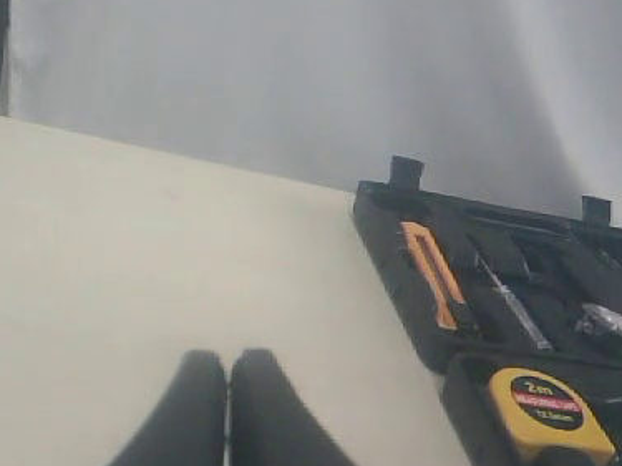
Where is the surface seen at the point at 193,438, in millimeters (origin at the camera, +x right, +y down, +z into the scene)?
(-13, 23, 90)

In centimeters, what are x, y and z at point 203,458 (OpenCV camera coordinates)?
(-1.1, 2.4, 8.6)

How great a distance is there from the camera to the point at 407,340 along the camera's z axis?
1.641ft

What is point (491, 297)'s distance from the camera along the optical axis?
52.0 centimetres

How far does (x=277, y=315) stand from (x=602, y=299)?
0.221m

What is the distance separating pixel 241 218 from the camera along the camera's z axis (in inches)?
22.79

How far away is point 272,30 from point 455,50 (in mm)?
149

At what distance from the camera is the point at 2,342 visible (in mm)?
395

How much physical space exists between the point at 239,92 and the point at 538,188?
0.265m

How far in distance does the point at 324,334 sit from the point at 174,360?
0.322 feet

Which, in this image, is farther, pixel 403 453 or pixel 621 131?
pixel 621 131

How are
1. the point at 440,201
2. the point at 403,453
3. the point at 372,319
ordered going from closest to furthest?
the point at 403,453 < the point at 372,319 < the point at 440,201

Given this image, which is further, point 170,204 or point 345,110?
point 345,110

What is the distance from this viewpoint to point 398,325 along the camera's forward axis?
0.512 meters

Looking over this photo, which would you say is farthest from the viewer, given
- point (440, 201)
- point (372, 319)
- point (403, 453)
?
point (440, 201)

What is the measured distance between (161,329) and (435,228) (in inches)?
9.12

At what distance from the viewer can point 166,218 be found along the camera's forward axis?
547 mm

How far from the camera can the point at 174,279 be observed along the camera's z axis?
19.14 inches

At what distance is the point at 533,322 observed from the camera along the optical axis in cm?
50.8

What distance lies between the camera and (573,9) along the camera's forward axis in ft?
2.180

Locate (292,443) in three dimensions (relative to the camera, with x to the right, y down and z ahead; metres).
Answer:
(-0.002, 0.023, 0.090)

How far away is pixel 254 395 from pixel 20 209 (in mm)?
441

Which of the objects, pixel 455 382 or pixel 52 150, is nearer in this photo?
pixel 455 382
